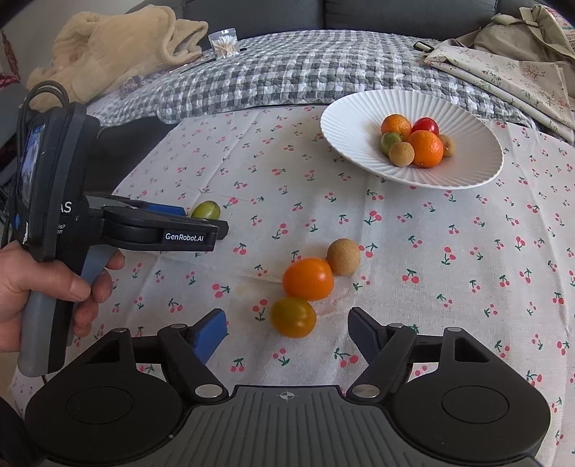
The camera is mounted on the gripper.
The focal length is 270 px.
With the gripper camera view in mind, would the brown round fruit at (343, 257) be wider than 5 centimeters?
No.
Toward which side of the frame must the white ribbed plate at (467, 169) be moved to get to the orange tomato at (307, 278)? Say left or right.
Left.
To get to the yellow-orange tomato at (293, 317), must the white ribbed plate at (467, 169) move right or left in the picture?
Left.
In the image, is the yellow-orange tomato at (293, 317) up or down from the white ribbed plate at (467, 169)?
Down.
